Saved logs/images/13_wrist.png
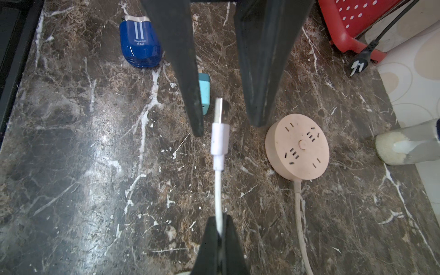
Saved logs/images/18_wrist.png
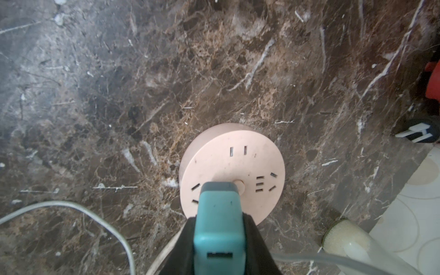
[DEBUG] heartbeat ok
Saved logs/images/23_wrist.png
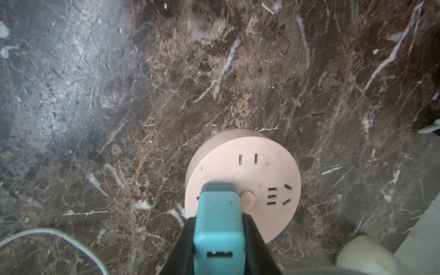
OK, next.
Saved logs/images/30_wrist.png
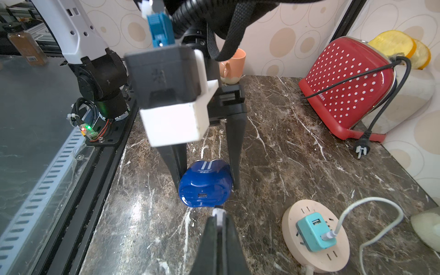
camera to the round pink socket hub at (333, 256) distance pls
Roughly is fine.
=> ~0.24 m
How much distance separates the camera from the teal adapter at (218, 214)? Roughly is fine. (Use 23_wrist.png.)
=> ~0.08 m
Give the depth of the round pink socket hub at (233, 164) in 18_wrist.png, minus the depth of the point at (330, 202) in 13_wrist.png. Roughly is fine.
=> -0.13 m
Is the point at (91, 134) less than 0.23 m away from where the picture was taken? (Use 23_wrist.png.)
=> yes
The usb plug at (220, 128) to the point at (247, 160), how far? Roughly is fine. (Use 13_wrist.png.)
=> ~0.18 m
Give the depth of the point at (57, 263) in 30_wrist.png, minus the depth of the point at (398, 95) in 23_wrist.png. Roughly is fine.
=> 0.06 m
